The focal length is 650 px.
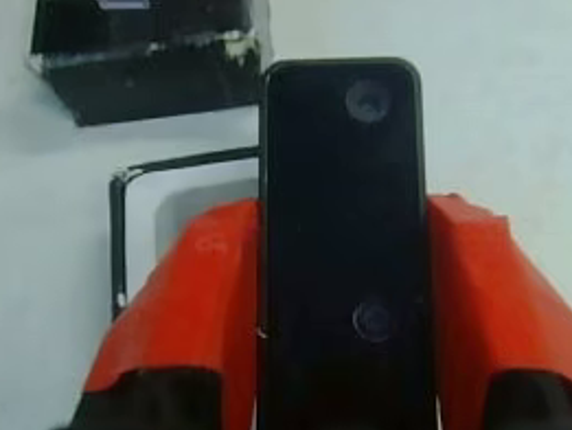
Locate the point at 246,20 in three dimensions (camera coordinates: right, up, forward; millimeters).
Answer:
(-9, 47, 167)

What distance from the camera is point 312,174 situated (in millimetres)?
115

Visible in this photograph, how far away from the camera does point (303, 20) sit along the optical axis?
0.650ft

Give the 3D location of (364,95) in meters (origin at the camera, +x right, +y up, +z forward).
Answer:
(0.014, 0.021, 0.118)

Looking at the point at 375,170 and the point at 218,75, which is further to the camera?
the point at 218,75

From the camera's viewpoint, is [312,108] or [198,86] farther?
[198,86]

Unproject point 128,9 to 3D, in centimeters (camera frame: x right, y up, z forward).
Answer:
(-3.9, 5.1, 17.4)

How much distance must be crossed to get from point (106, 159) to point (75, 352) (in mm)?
54

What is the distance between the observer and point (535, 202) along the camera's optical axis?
0.162 m

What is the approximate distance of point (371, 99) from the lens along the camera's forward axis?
0.117m

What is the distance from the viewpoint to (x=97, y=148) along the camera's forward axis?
0.186m

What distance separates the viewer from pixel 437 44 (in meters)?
0.189

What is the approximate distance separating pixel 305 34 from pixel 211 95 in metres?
0.036

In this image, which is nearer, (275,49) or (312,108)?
(312,108)

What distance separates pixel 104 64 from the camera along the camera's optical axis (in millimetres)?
171

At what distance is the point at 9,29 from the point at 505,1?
0.485 feet

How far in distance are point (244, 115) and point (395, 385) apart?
0.103 m

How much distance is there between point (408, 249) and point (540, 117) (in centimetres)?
8.6

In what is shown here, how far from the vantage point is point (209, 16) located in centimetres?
17.0

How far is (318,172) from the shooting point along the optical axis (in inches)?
4.52

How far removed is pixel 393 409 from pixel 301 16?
0.437 ft
